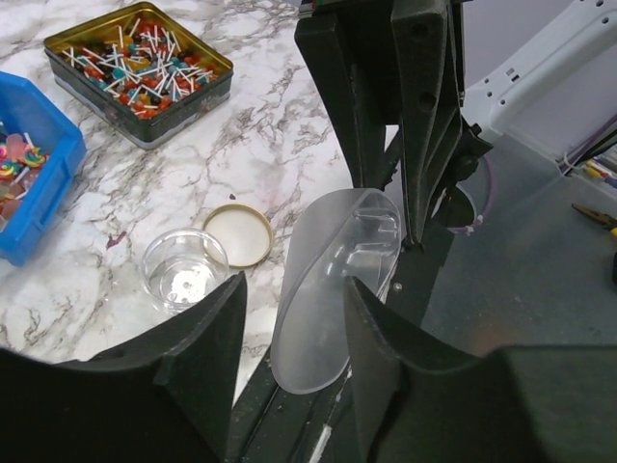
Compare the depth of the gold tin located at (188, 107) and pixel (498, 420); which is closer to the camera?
Pixel (498, 420)
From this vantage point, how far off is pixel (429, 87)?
Around 17.1 cm
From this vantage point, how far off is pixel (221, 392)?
Around 10.2 cm
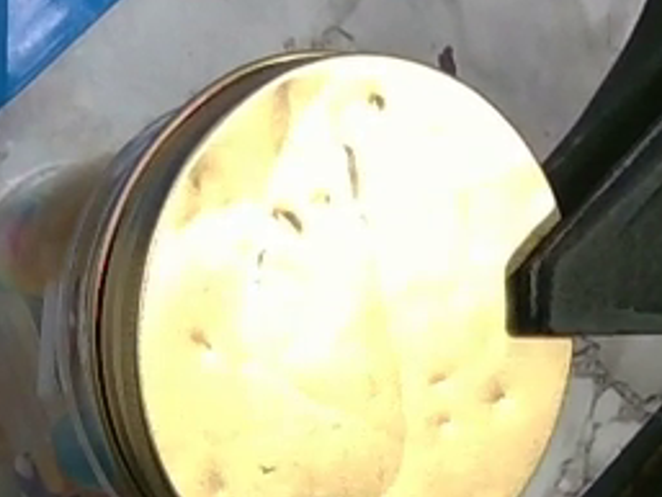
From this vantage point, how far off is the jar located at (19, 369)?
Around 15.8 cm
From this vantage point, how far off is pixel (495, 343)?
Around 16.5 cm
